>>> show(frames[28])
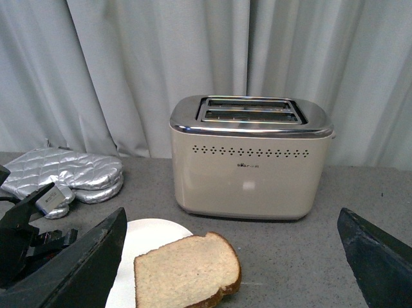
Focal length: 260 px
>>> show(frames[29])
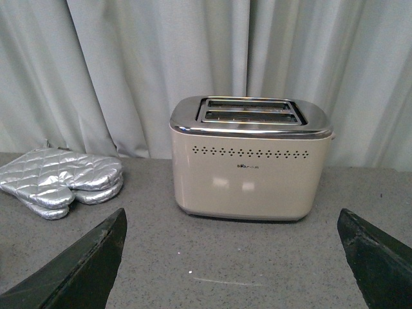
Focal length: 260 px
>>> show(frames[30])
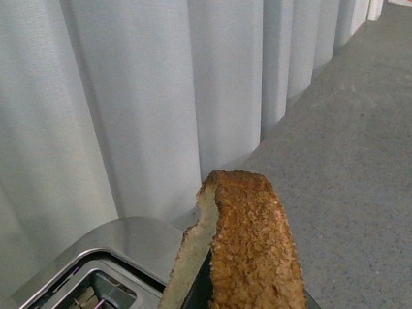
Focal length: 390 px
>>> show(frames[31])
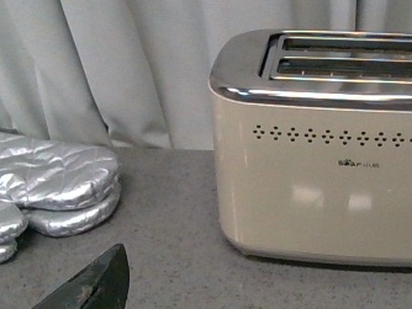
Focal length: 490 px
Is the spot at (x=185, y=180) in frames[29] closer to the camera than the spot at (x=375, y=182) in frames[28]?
yes

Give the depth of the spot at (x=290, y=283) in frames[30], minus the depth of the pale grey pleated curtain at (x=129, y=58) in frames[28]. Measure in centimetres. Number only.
-48.8

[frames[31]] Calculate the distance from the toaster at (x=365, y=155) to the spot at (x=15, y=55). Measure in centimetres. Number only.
46.9

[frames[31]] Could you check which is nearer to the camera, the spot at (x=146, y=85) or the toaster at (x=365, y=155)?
toaster at (x=365, y=155)

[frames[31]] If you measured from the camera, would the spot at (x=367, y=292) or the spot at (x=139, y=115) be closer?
spot at (x=367, y=292)

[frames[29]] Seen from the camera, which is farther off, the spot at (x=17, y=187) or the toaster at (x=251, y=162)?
spot at (x=17, y=187)

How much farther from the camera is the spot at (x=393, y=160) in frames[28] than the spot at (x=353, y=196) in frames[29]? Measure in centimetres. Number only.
12.1

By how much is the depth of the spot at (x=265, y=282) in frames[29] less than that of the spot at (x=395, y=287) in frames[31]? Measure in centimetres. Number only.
6.4

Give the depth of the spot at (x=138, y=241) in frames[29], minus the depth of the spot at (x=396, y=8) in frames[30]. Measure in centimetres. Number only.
-62.4

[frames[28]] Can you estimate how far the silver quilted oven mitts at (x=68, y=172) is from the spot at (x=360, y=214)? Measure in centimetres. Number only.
57.6

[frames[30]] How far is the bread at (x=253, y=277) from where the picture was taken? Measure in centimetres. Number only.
7.1

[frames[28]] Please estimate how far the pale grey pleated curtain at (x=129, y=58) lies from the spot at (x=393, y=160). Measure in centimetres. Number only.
68.6

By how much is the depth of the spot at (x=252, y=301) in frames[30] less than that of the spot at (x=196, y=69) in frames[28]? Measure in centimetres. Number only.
45.3

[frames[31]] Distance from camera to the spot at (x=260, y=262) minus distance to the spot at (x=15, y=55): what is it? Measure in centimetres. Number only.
-18.1

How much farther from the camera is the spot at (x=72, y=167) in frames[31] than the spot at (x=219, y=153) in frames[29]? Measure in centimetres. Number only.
17.7

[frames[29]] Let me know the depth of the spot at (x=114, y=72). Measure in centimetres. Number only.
53.0

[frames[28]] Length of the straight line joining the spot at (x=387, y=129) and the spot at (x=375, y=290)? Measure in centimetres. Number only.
62.7

